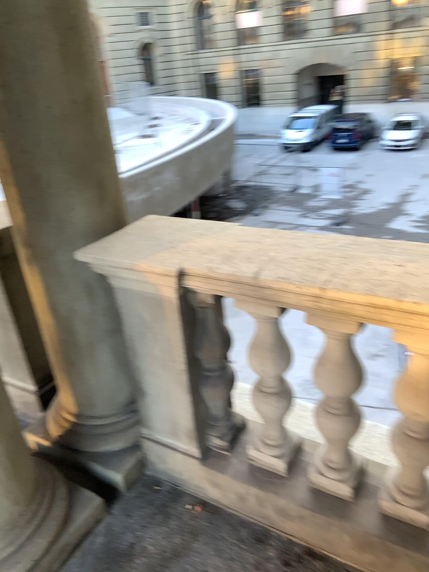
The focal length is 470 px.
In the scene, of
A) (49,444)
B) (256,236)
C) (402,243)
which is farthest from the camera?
(49,444)

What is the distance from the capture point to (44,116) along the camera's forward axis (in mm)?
1450

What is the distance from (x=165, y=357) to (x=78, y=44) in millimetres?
1031

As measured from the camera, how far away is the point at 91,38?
4.96ft

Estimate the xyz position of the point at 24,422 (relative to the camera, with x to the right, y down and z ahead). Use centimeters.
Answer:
(-88, 66, 220)

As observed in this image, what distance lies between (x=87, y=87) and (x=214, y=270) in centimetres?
75

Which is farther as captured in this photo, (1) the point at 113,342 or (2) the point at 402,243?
(1) the point at 113,342

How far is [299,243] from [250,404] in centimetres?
63

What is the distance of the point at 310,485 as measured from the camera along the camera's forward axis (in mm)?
1562

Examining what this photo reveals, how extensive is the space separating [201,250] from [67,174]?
20.9 inches

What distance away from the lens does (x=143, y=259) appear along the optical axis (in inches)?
55.0

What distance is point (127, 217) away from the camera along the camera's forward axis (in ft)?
7.10

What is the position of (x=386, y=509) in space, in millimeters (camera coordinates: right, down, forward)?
(523, 695, 1434)

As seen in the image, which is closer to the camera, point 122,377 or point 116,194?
point 116,194

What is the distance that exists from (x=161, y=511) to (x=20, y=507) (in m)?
0.51

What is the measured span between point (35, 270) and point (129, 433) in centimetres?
77

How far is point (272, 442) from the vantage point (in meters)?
1.65

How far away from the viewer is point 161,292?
4.84 ft

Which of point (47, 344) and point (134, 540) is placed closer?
point (134, 540)

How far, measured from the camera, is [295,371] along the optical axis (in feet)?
5.99

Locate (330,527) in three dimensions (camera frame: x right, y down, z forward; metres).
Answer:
(0.38, 0.79, 1.52)

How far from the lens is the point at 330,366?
1361 mm

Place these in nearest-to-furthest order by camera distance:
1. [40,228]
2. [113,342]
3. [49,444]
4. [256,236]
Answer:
[256,236] < [40,228] < [113,342] < [49,444]
